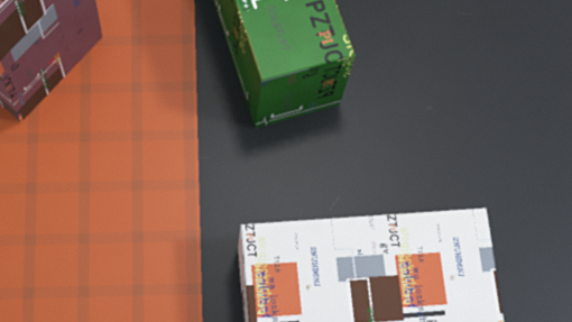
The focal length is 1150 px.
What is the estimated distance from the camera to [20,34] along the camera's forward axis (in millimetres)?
702

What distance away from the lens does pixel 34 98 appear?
791mm

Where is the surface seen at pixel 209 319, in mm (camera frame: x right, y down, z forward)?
(-51, 105, 769)

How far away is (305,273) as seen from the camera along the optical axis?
2.364 ft

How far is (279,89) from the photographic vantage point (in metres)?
0.75

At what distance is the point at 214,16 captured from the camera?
32.98 inches

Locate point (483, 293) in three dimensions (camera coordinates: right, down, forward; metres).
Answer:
(0.122, 0.082, 0.724)

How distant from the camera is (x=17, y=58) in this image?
72.3 centimetres

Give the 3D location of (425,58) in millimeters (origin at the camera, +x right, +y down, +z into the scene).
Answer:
(101, -74, 838)

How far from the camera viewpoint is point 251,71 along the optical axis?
75.6cm

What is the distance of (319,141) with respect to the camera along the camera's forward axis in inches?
32.01

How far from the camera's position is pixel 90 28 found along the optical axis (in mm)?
794
